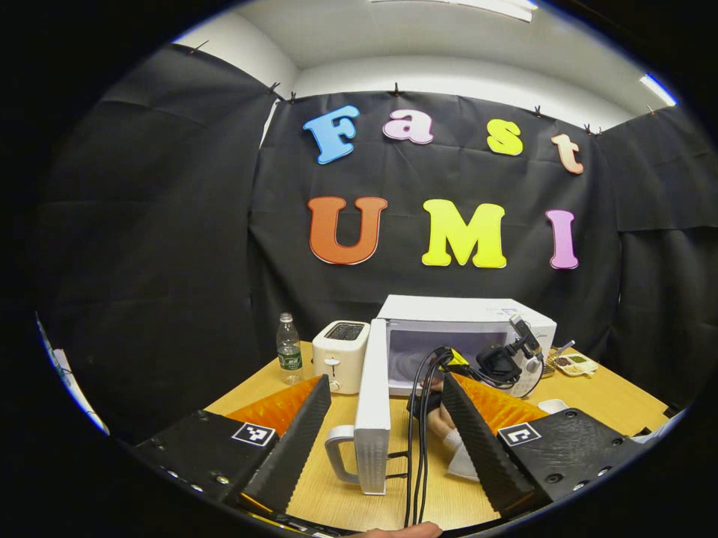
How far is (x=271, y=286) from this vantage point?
970 millimetres

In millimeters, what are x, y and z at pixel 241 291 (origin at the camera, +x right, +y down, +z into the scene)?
(-502, 102, 923)

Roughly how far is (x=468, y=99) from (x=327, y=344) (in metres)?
1.340

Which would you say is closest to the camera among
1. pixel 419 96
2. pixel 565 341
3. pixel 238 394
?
pixel 238 394

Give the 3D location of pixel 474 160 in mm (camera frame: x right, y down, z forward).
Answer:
(465, -525, 818)

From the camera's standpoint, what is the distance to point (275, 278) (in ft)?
3.153

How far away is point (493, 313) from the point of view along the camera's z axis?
468mm

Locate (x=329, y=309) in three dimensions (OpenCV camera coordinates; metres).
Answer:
(-0.117, 0.178, 0.910)

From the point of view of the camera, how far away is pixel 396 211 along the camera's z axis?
0.871 meters

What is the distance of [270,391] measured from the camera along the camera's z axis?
19.33 inches

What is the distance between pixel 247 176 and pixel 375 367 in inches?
40.15

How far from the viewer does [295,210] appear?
939mm

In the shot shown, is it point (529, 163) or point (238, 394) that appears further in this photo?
point (529, 163)

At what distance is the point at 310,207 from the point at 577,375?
117.6 centimetres

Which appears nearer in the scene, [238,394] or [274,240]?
[238,394]

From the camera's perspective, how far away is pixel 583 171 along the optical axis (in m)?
0.683

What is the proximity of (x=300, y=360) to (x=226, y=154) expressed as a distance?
924 millimetres

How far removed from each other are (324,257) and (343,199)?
0.887 ft

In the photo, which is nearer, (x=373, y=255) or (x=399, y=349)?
(x=399, y=349)

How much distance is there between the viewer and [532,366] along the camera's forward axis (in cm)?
27.6

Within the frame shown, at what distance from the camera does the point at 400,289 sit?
862 millimetres

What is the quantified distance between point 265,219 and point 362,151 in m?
0.523

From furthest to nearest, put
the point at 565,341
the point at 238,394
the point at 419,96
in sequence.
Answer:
the point at 419,96 > the point at 565,341 > the point at 238,394
